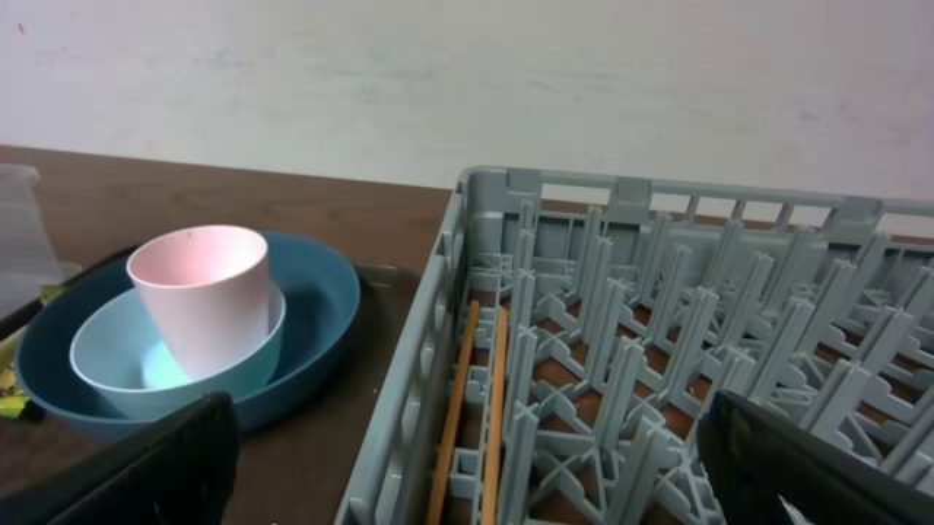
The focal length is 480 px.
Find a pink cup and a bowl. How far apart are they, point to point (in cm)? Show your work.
Pink cup: pixel (199, 269), depth ≈ 30.9 cm
Bowl: pixel (124, 363), depth ≈ 29.1 cm
Gap across the image ≈ 6.9 cm
Depth gap = 30.9 − 29.1 = 1.8 cm
Total distance = √(gap across the image² + depth gap²) = √(6.9² + 1.8²) = 7.1 cm
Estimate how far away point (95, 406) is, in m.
0.271
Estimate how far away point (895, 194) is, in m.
0.537
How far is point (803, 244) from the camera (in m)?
0.381
